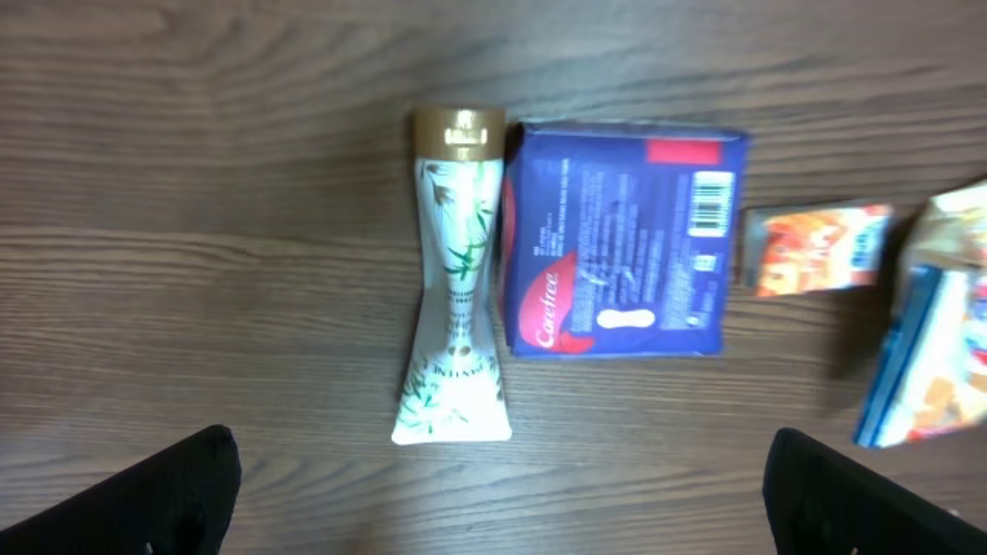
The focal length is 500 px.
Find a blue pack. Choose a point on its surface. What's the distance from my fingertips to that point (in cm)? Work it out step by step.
Where the fingertips would meet: pixel (489, 456), depth ≈ 9.5 cm
Blue pack: pixel (622, 190), depth ≈ 24.7 cm
Ahead = object depth - fingertip depth = 24.7 - 9.5 = 15.2 cm
Right of the fingertips ≈ 6.4 cm
Down from the fingertips ≈ -7.7 cm
Straight-line distance = sqrt(ahead^2 + right^2 + down^2) = sqrt(15.2^2 + 6.4^2 + (-7.7)^2) = 18.2 cm
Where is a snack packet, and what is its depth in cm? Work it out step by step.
Pixel: (927, 401)
Edges: (920, 221), (920, 438)
Apparent size = 438 - 221 = 217 px
Real size ≈ 13.3 cm
Depth = focal length * real size / apparent size = 500 * 13.3 / 217 = 30.6 cm
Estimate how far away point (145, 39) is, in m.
0.27
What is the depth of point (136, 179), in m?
0.29
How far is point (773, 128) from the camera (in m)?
0.30
